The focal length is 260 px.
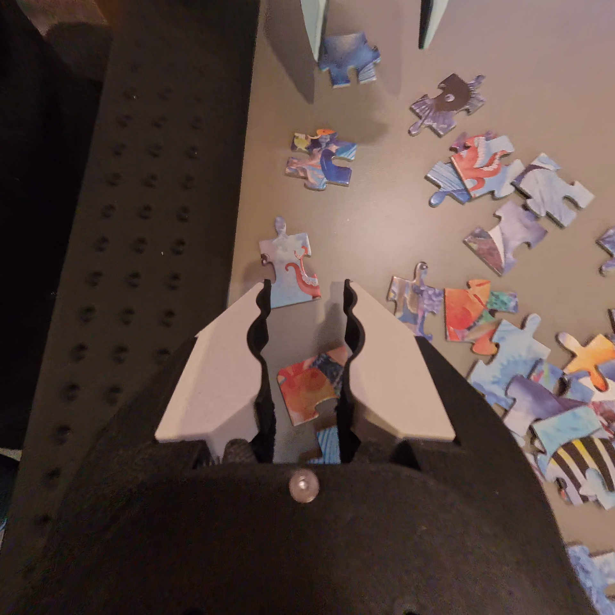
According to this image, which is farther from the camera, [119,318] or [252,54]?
[252,54]

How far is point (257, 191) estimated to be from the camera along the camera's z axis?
184 mm

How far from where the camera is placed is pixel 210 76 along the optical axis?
17.8cm

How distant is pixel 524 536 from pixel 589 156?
0.860ft

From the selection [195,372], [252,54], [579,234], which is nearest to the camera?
[195,372]

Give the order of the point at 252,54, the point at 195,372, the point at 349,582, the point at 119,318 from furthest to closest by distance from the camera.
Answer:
the point at 252,54
the point at 119,318
the point at 195,372
the point at 349,582

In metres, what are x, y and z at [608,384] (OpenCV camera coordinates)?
(0.182, 0.046, 0.156)

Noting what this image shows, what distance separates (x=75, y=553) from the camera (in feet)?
0.144

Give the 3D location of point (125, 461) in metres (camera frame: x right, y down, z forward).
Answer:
(-0.040, 0.034, 0.056)

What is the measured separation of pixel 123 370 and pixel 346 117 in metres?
0.227

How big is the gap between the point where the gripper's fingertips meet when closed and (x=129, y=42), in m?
0.214

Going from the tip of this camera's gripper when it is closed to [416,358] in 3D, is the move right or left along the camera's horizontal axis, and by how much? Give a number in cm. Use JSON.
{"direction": "right", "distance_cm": 3.5}

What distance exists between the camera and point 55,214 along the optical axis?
0.159m

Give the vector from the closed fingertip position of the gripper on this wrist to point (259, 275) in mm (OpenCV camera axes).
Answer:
(-33, -7, 20)

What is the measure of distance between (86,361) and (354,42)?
29.6cm

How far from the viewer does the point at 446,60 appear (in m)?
0.202

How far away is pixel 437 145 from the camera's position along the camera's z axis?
190 millimetres

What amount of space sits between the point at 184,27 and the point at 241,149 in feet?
0.308

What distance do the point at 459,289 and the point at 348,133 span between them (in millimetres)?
138

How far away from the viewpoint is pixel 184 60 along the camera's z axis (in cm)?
17.9

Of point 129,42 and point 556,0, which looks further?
point 556,0

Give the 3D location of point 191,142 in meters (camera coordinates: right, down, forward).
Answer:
(-0.076, -0.107, 0.168)

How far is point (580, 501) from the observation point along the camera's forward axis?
146 millimetres

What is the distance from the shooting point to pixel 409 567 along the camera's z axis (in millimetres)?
40

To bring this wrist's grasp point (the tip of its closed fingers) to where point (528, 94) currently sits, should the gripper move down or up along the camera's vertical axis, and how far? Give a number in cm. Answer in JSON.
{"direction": "up", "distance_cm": 14.7}

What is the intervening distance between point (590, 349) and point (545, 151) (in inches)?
5.57

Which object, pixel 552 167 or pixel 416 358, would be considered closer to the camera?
pixel 416 358
